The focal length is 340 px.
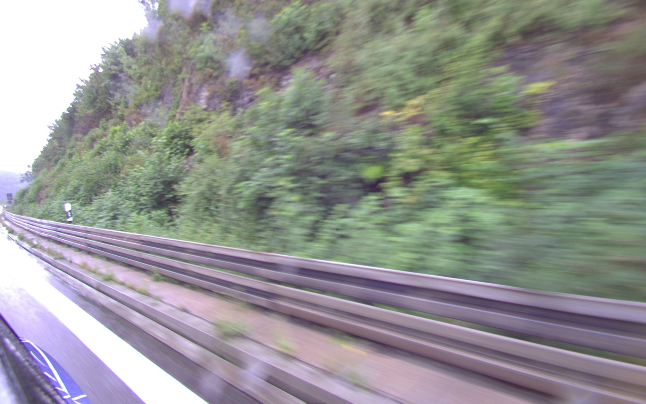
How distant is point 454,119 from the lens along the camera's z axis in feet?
18.3

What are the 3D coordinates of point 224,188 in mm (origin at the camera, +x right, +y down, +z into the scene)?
(-2314, -300, 8324)

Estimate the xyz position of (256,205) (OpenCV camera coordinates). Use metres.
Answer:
(-1.25, 0.08, 6.80)

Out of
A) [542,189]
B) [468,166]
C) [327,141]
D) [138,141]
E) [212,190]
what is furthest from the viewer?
[138,141]

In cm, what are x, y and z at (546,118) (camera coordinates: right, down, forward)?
(366, -128, 538)

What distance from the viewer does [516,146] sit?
17.5 feet

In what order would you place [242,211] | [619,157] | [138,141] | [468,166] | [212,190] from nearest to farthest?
1. [619,157]
2. [468,166]
3. [242,211]
4. [212,190]
5. [138,141]

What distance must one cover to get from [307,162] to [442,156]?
252 centimetres

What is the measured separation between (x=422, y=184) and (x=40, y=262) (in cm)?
1039

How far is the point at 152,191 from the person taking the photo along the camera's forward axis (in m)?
10.6

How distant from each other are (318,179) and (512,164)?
3092 millimetres

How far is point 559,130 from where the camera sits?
5.25 metres

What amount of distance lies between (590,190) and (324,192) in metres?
3.89

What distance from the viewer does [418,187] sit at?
228 inches

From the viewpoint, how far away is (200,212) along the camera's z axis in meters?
8.48

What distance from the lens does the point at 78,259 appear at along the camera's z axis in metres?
8.82

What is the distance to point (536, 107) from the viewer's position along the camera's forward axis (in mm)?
5461

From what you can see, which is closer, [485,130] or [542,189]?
[542,189]

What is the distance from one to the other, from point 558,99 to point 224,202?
6.98 m

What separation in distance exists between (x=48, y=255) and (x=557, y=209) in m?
12.4

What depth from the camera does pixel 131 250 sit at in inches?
297

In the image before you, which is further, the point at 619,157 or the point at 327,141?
the point at 327,141
